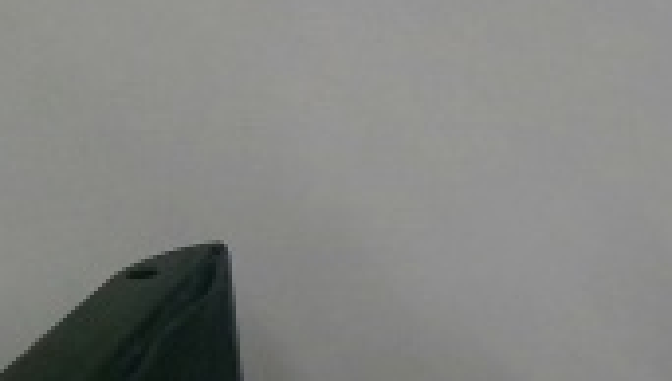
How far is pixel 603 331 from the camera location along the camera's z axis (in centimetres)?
12.8

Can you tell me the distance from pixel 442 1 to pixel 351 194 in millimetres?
48

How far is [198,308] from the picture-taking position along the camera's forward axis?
8.1 cm

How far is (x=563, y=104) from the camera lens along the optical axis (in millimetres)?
152

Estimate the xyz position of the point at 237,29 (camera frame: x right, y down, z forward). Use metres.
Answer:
(-0.015, -0.026, 0.143)

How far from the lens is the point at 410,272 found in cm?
12.6

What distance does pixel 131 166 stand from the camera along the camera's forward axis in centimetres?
12.5

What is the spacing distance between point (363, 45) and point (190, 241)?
0.048 meters

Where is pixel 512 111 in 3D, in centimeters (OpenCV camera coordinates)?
(3.1, -1.4, 14.8)

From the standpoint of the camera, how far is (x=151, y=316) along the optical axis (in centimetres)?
7.6

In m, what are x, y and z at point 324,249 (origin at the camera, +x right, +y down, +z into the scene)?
(-0.001, 0.009, 0.125)

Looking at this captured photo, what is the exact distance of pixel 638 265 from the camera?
137mm

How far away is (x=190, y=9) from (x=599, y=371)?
0.280 ft

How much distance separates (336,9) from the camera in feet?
0.494

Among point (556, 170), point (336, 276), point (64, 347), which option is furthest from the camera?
point (556, 170)

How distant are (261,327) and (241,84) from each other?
0.133ft

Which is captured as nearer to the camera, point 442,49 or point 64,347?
point 64,347

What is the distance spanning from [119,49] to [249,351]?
5.1cm

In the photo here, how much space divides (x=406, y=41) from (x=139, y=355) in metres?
0.092

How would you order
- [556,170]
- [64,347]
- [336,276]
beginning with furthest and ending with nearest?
1. [556,170]
2. [336,276]
3. [64,347]

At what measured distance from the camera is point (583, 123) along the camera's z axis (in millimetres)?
151

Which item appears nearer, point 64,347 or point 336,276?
point 64,347
